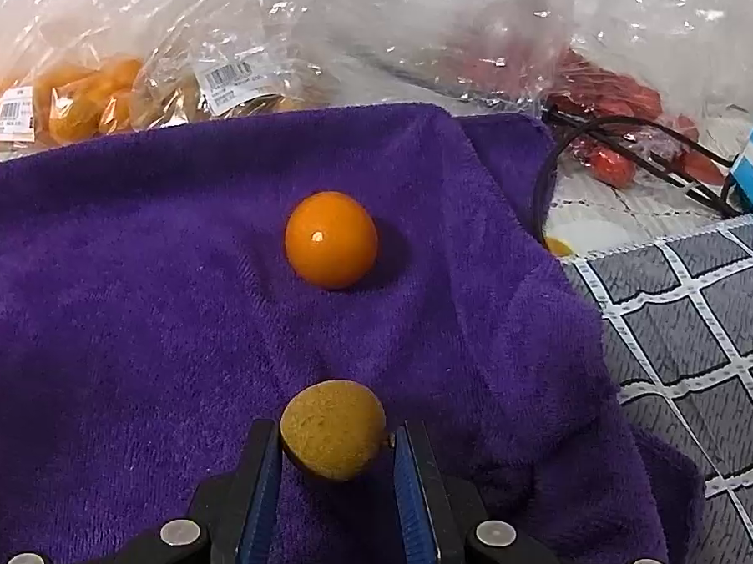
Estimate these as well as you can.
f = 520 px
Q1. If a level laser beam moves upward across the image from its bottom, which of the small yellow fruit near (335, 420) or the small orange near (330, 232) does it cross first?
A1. the small yellow fruit

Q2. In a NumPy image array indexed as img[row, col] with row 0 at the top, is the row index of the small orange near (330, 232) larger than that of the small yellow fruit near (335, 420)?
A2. no

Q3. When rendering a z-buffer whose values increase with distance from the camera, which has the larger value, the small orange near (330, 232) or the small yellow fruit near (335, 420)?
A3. the small orange

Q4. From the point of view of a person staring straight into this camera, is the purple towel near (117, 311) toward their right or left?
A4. right

